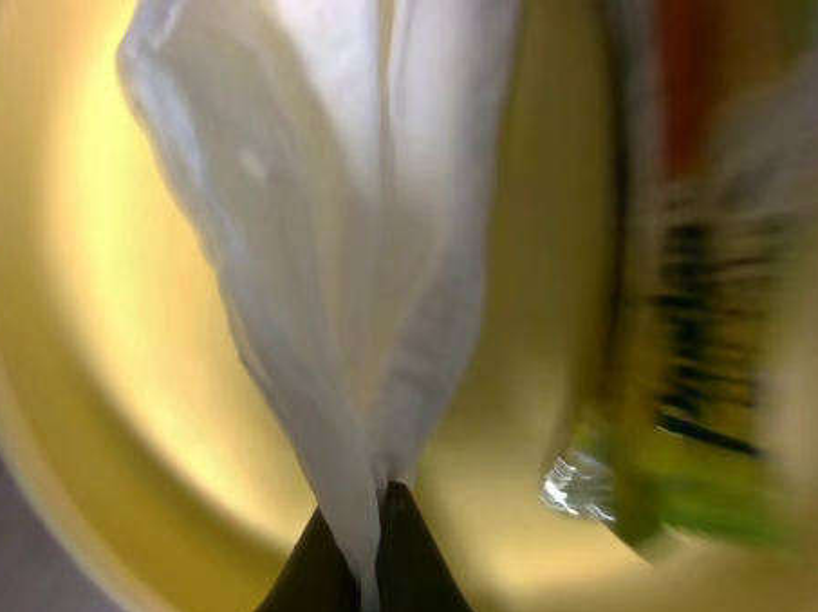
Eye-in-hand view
[INFO] fingertip distance (the plate @ column 141, row 441) (centimetres): 5.5
